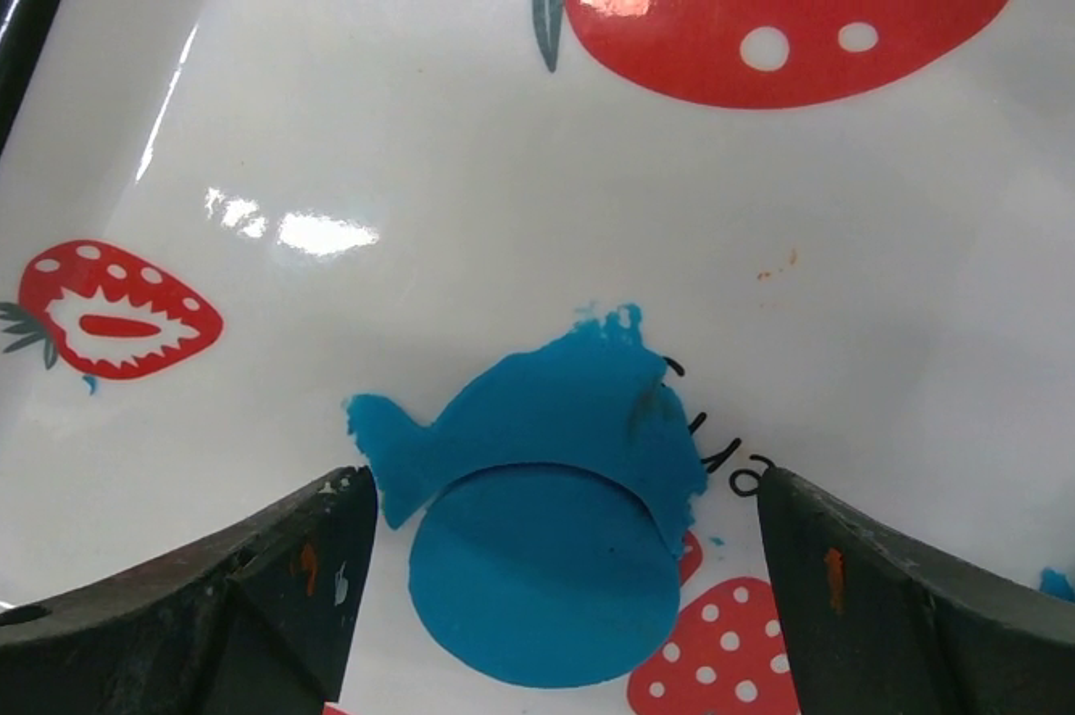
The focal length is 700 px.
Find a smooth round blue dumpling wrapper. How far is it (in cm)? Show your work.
Pixel: (542, 567)
Edges: (410, 577), (677, 577)
Size in pixels = 677 - 410 = 267 px
Real size ≈ 6.3 cm
Distance from the camera = focal length * real size / size in pixels = 700 * 6.3 / 267 = 16.5 cm
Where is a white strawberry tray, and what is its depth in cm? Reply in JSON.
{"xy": [329, 197], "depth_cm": 13.3}
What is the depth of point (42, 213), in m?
0.138
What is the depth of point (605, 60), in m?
0.122
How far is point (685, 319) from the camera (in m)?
0.140
